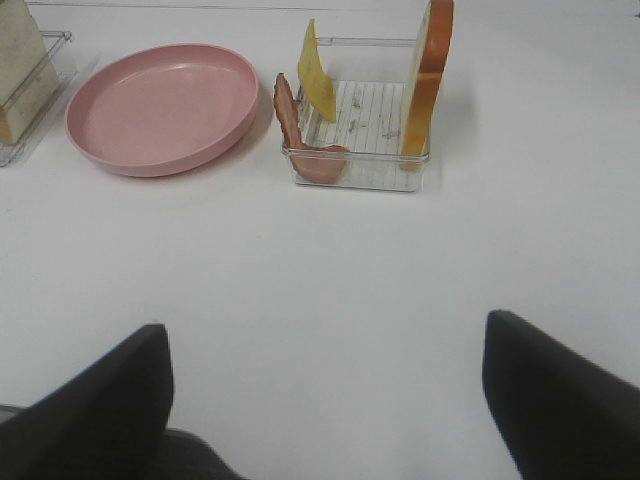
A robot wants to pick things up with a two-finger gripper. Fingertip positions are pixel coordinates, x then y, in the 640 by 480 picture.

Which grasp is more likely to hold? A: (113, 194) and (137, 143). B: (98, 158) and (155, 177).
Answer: A

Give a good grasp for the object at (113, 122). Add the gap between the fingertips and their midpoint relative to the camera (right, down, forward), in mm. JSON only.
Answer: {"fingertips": [[114, 190], [153, 138]], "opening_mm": 76, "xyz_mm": [-188, -59, 511]}

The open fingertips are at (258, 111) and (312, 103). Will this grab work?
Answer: Yes

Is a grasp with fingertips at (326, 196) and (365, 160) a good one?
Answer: Yes

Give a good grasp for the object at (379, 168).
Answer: [[250, 113], [309, 136]]

